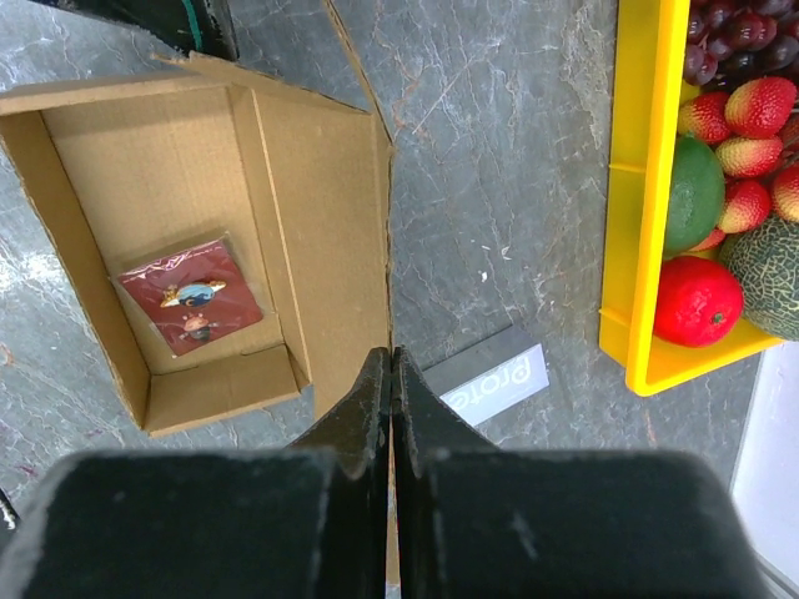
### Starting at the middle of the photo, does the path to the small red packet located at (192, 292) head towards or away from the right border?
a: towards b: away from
b

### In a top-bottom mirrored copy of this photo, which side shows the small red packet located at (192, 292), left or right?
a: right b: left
b

